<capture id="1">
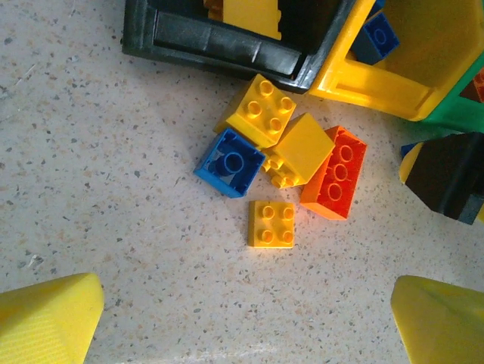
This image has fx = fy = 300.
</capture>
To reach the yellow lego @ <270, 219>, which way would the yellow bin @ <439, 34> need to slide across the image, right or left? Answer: left
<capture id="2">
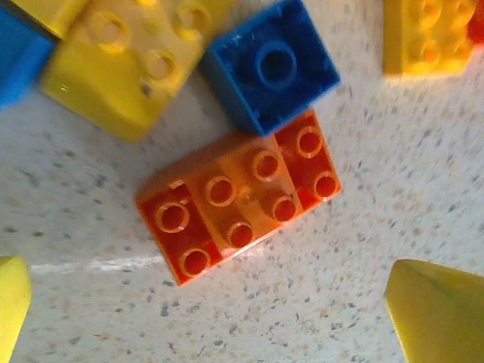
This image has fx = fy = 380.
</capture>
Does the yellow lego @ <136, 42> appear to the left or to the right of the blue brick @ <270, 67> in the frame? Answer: left
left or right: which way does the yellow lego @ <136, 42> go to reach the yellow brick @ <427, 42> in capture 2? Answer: right
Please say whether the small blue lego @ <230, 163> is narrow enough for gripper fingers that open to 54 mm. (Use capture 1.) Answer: yep
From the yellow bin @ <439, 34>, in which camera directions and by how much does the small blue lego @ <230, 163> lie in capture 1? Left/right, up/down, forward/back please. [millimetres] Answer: 165 to the left / 107 down / 47 back
